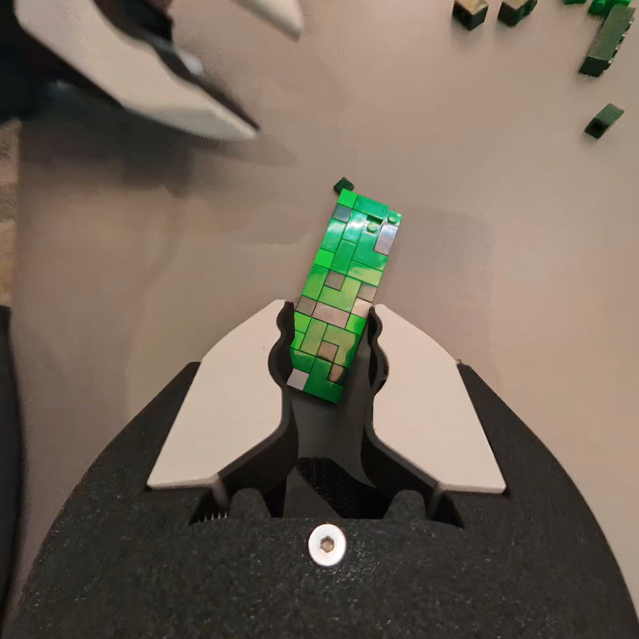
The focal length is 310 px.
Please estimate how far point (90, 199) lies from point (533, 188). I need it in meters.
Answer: Roughly 0.25 m.
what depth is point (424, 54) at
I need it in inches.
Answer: Roughly 7 in.
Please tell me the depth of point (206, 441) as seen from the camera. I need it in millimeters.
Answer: Roughly 70 mm.
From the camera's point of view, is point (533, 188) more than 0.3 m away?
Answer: No.
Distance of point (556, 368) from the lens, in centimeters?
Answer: Roughly 13 cm.
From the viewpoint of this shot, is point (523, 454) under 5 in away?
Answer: Yes.
